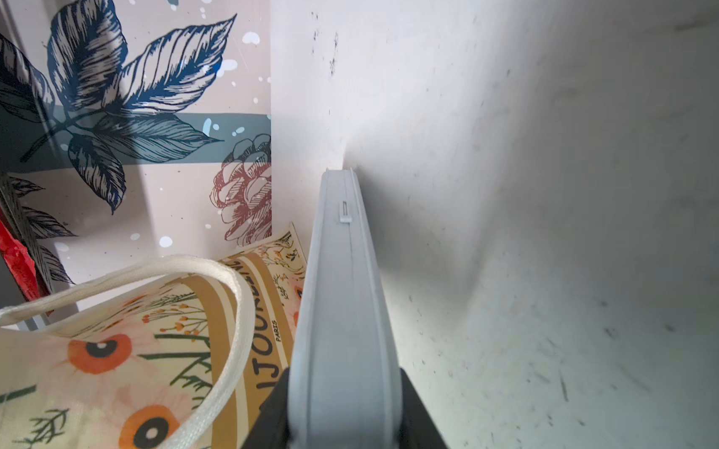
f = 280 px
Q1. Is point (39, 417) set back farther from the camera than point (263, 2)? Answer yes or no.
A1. no

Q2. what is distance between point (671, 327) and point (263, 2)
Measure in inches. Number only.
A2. 22.4

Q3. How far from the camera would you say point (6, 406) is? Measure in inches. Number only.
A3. 4.9

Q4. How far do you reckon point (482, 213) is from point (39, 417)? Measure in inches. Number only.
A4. 9.5

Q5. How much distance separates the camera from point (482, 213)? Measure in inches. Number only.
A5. 5.8

